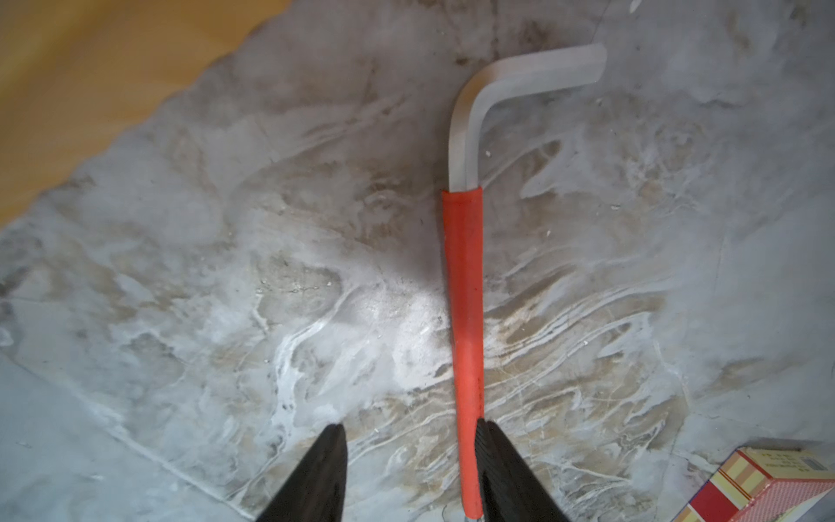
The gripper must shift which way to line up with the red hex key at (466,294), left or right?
right
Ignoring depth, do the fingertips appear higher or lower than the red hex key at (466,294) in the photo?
lower
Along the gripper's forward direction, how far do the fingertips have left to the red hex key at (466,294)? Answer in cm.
3.5 cm
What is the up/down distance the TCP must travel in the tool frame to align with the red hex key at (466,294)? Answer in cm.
up by 2.9 cm
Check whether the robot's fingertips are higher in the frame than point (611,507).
yes
